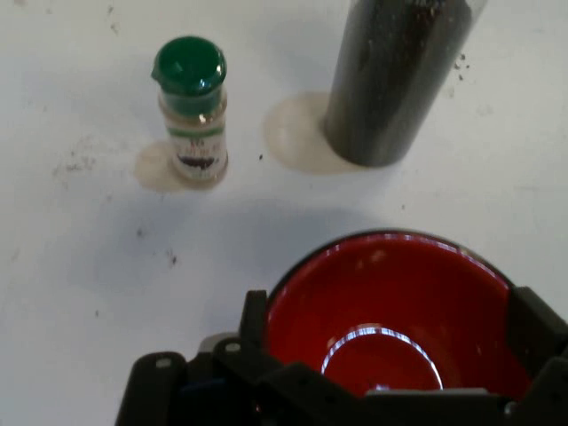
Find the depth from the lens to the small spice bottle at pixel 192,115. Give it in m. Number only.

0.292

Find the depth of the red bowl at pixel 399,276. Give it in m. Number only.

0.306

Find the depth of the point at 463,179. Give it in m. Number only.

0.378

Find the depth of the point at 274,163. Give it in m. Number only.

0.375

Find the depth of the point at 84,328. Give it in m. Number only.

0.322

